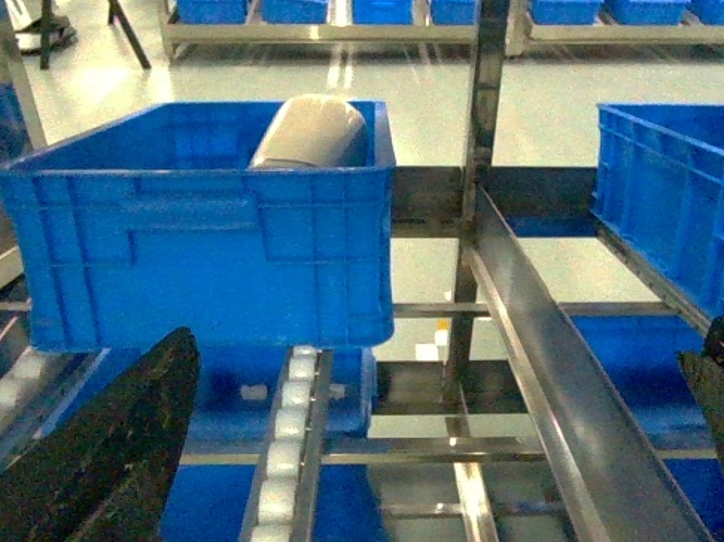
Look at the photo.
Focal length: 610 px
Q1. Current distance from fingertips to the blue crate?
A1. 41.1cm.

